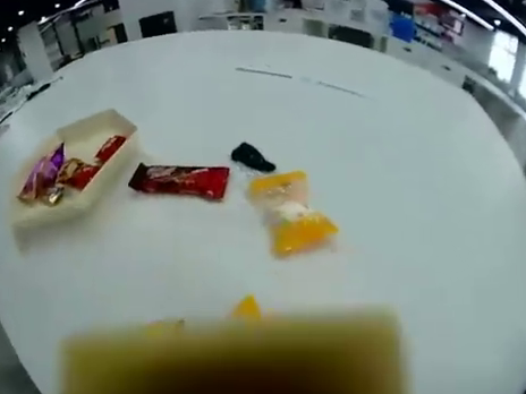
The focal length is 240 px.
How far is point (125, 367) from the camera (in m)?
0.090
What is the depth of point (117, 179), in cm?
24.6
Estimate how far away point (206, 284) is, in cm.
16.6
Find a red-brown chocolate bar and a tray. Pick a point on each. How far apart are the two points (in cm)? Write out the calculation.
Red-brown chocolate bar: pixel (179, 180), depth ≈ 21.5 cm
Tray: pixel (75, 182), depth ≈ 23.0 cm
Offset in the image plane ≈ 13.1 cm
Depth offset = 23.0 − 21.5 = 1.5 cm
Distance = √(offset in the image plane² + depth offset²) = √(13.1² + 1.5²) = 13.2 cm
